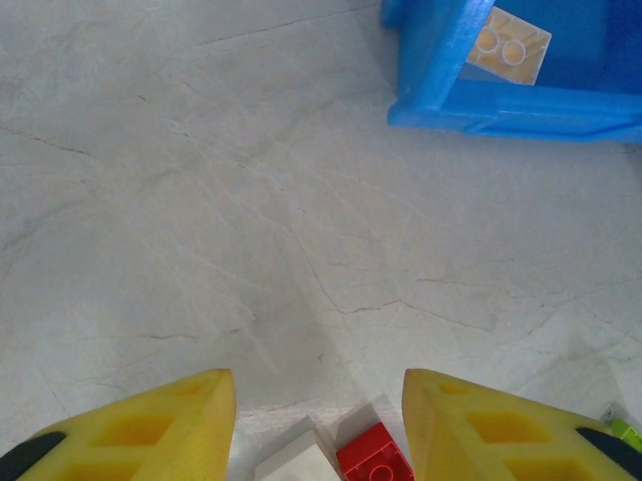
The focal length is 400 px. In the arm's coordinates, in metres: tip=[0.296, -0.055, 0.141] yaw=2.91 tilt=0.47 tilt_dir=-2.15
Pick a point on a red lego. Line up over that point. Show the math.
Red lego: at (374, 457)
Going straight down, the gripper lands at: (278, 304)
Error right in the picture: about 0.049 m
Error up in the picture: about -0.082 m
Picture right, in the arm's axes = (cos(yaw), sin(yaw)) = (cos(2.91), sin(2.91)) = (-0.973, 0.230)
Picture up, in the arm's axes = (-sin(yaw), cos(yaw)) = (-0.230, -0.973)
Move = error right * picture right + error up * picture up = 0.049 * (-0.973, 0.230) + (-0.082) * (-0.230, -0.973) = (-0.029, 0.091) m
Goal = tip + move = (0.296, -0.055) + (-0.029, 0.091) = (0.267, 0.036) m
Distance to move = sqrt((-0.029)^2 + 0.091^2) = 0.096 m
Lined up already (within 0.02 m)? 0.096 >= 0.02, so no
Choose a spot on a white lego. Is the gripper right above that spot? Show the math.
White lego: at (297, 464)
Going straight down, the gripper lands at: (278, 304)
Error right in the picture: about 0.008 m
Error up in the picture: about -0.082 m
Picture right, in the arm's axes = (cos(yaw), sin(yaw)) = (cos(2.91), sin(2.91)) = (-0.973, 0.230)
Picture up, in the arm's axes = (-sin(yaw), cos(yaw)) = (-0.230, -0.973)
Move = error right * picture right + error up * picture up = 0.008 * (-0.973, 0.230) + (-0.082) * (-0.230, -0.973) = (0.011, 0.082) m
Goal = tip + move = (0.296, -0.055) + (0.011, 0.082) = (0.307, 0.027) m
Distance to move = sqrt(0.011^2 + 0.082^2) = 0.083 m
Lined up (within 0.02 m)? 0.083 >= 0.02, so no
